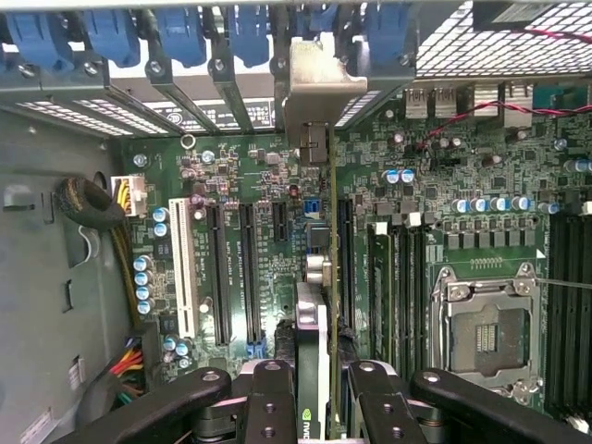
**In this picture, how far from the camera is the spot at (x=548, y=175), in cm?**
23.8 centimeters

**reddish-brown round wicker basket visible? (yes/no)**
no

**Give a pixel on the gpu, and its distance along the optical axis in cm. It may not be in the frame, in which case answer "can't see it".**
(x=312, y=324), 13.1 centimeters

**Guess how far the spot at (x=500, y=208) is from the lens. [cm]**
23.0 centimeters

